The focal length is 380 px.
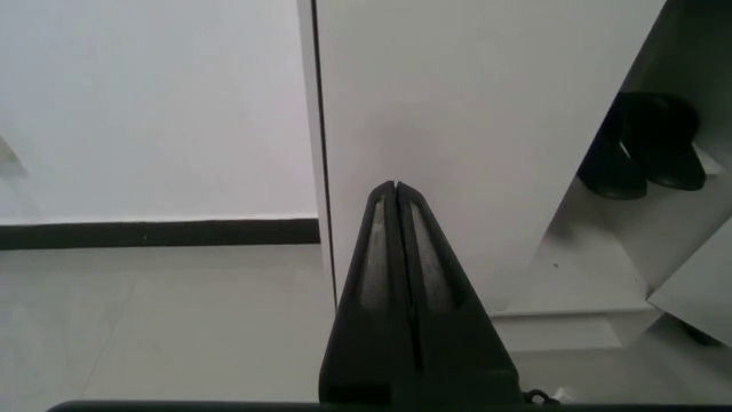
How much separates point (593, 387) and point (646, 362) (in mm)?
134

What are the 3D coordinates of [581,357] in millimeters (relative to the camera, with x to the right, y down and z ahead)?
(423, 286, 726)

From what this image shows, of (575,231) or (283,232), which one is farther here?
(283,232)

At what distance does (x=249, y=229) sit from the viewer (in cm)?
85.6

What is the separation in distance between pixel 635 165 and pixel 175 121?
0.73m

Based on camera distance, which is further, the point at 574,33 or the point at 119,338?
the point at 119,338

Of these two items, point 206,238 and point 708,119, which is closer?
point 708,119

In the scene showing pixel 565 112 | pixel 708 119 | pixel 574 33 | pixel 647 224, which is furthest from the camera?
pixel 647 224

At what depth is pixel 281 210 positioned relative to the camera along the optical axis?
0.84 m

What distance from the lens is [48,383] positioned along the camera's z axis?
0.68 meters

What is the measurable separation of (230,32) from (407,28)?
15.77 inches

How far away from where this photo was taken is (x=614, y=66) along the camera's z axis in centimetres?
31.9

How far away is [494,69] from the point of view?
0.32m

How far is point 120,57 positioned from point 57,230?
48.4 cm

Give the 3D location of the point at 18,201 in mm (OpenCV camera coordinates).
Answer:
(-732, -19, 792)

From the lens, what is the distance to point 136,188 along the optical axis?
2.551ft

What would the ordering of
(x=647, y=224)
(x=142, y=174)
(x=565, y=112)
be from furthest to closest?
(x=142, y=174), (x=647, y=224), (x=565, y=112)

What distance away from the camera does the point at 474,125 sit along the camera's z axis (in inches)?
13.84

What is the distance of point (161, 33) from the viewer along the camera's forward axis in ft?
1.88

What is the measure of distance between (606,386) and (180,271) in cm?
89.4

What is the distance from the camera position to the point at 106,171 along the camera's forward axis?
745 millimetres

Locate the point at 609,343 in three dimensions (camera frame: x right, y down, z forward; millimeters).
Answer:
(476, 259, 723)

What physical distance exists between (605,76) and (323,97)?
0.25 metres
